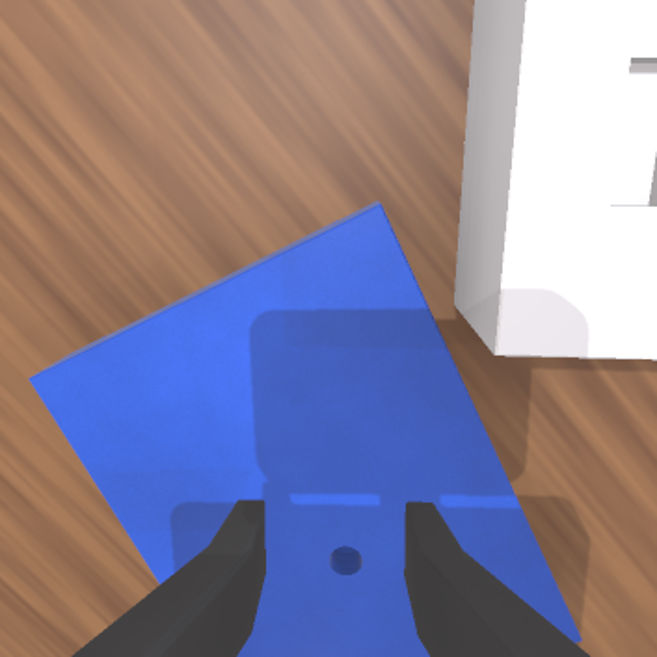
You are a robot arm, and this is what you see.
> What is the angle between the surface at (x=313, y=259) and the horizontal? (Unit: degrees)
about 0°
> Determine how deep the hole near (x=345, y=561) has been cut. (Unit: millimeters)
about 10mm
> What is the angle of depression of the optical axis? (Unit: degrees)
about 75°
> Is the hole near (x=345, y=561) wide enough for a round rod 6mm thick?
yes
